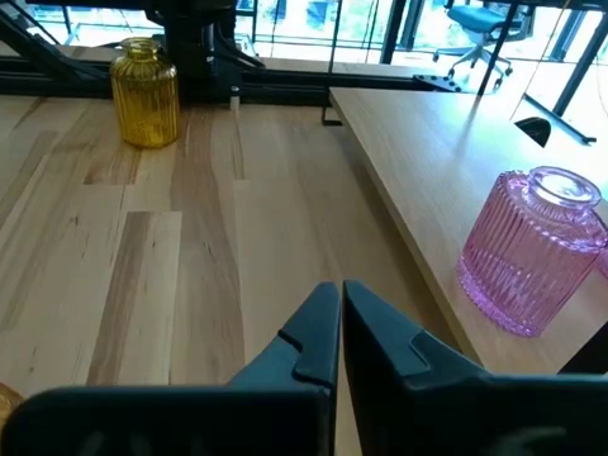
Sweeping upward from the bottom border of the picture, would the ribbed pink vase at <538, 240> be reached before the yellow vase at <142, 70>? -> yes
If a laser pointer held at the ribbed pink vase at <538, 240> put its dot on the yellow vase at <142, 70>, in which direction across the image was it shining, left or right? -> left
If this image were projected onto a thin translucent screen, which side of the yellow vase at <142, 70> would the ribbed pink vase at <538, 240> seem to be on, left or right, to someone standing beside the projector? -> right
